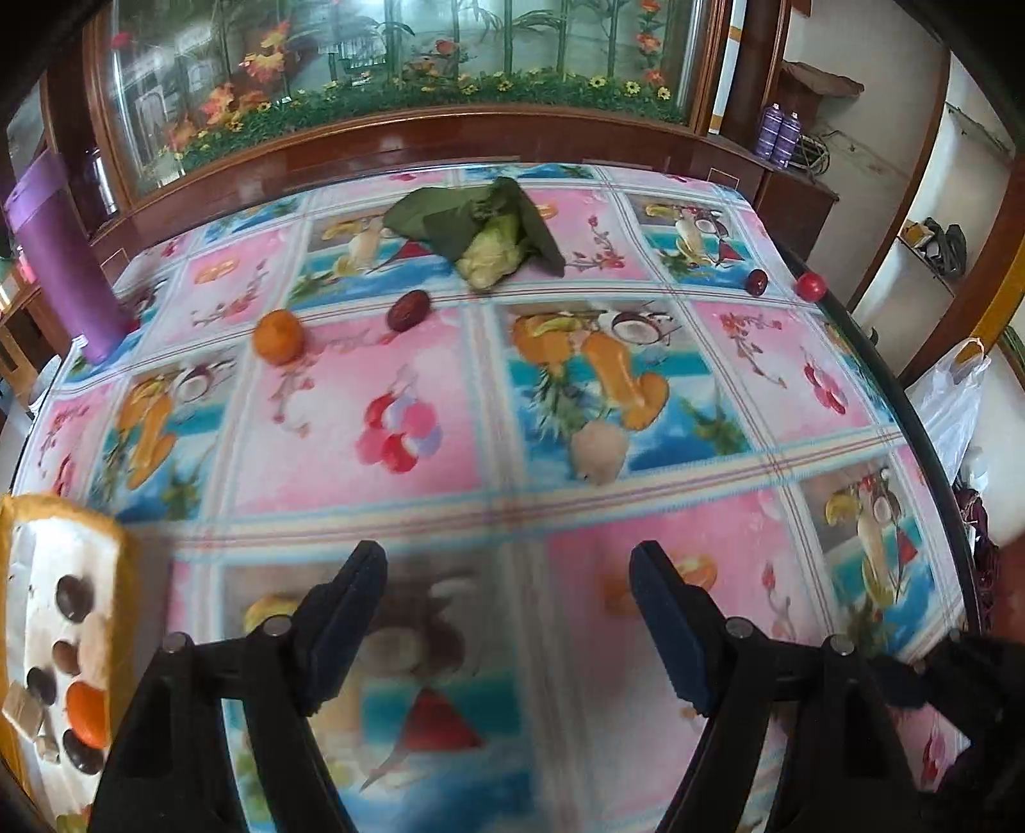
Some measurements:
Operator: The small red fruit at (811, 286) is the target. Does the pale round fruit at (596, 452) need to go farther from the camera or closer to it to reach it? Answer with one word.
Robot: Farther.
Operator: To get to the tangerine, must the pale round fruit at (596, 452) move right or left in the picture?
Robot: Left.
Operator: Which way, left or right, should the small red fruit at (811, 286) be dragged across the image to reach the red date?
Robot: Left.
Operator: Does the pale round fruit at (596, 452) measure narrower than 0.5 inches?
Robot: No.
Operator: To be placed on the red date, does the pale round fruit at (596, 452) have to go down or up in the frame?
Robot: Up.
